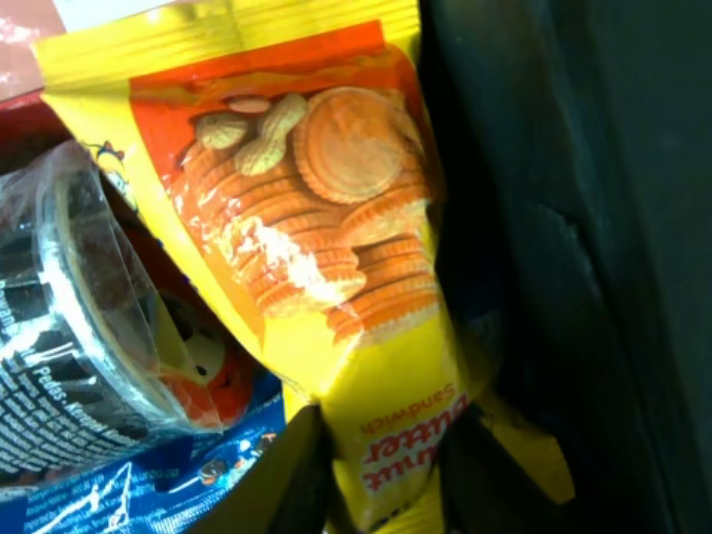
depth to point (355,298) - 7.4 cm
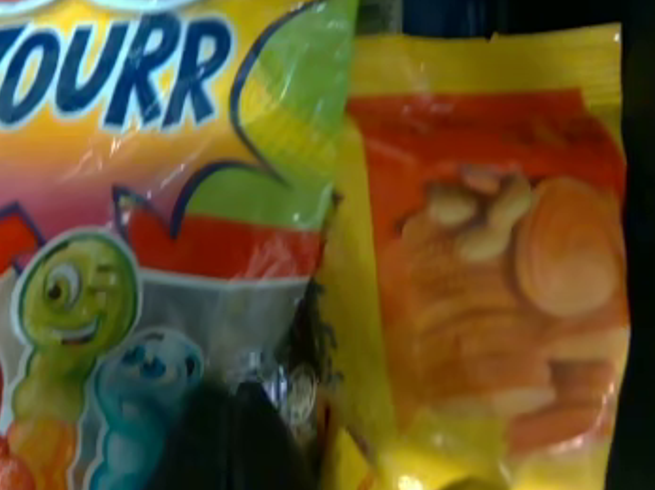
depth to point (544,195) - 9.7 cm
